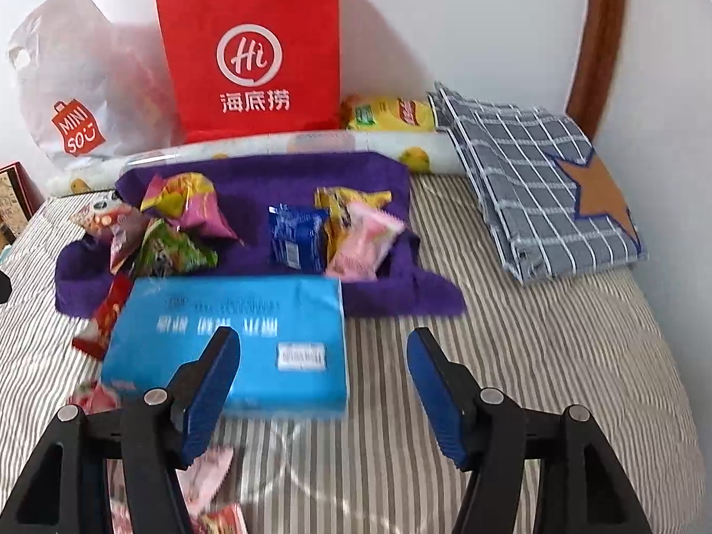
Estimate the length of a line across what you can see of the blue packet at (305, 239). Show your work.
Real size ≈ 5.0 cm
Edges: (270, 238), (327, 240)
Size in pixels = √((327 − 270)² + (240 − 238)²) = 57 px
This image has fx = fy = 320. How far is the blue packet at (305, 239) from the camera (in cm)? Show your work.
Distance from the camera = focal length × real size ÷ size in pixels = 320 × 5.0 ÷ 57 = 28.1 cm
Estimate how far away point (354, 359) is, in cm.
23.3
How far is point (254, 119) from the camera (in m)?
0.408
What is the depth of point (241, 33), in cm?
31.9
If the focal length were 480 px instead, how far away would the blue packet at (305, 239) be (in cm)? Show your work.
Distance from the camera = focal length × real size ÷ size in pixels = 480 × 5.0 ÷ 57 = 42.1 cm
